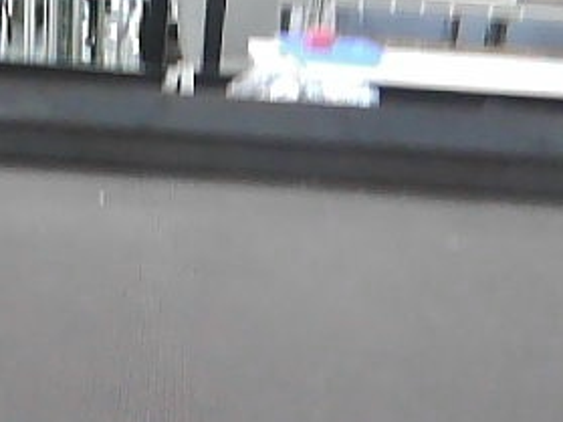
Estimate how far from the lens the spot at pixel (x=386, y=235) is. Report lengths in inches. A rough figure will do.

33

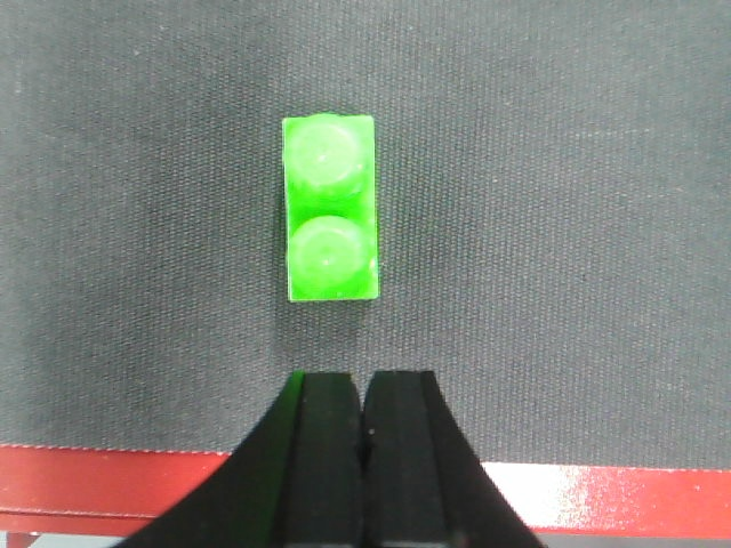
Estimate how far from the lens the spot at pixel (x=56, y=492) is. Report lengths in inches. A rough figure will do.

9

